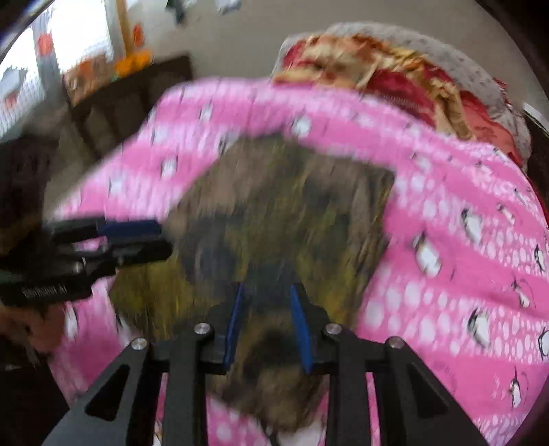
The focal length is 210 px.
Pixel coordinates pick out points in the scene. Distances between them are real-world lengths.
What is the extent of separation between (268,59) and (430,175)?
1.320 meters

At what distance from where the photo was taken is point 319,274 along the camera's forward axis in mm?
140

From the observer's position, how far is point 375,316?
15.3cm

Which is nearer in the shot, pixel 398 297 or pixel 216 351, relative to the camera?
pixel 216 351

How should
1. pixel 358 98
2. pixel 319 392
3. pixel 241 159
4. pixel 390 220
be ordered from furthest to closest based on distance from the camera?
pixel 358 98 > pixel 241 159 > pixel 390 220 > pixel 319 392

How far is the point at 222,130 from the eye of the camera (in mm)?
324

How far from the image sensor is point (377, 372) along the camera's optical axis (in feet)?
0.202

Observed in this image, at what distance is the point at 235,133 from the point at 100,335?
0.343 metres

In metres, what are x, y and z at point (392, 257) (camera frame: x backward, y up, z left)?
(-0.180, -0.023, -0.126)

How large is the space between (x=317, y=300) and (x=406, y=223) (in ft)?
0.475

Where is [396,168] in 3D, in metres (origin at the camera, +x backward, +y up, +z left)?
(-0.221, 0.084, -0.168)

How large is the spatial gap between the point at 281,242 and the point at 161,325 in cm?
10.8

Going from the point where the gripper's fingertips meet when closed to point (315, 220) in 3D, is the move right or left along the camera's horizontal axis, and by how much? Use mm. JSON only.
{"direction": "right", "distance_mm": 40}

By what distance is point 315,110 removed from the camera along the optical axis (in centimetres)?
29.6

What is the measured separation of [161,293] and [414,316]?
21.8 cm

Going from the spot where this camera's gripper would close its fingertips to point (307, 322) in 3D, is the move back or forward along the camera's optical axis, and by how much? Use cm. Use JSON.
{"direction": "back", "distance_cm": 4.8}

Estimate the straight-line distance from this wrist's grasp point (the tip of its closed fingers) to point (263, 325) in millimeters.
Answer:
24

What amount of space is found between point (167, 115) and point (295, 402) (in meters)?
0.528

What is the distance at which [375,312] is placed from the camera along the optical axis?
15.5 centimetres

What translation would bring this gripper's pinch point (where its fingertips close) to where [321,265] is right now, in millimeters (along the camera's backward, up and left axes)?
(-15, 14, -38)

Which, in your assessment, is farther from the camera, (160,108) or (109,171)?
(160,108)

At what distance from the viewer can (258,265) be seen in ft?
0.486

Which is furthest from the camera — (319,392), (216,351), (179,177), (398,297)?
(179,177)

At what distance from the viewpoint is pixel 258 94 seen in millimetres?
334

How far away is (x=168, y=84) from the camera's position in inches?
52.93

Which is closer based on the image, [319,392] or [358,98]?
[319,392]

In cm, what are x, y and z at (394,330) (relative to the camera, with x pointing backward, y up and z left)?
(-14.1, -8.3, -11.1)
